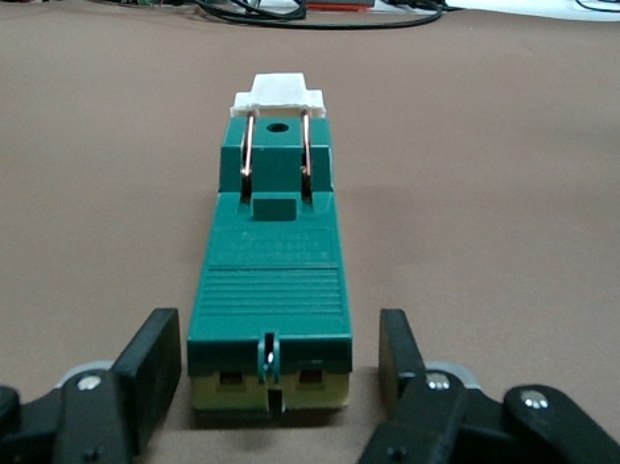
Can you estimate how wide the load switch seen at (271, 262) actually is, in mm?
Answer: about 42 millimetres
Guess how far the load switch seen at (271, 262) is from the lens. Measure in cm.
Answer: about 15.6 centimetres
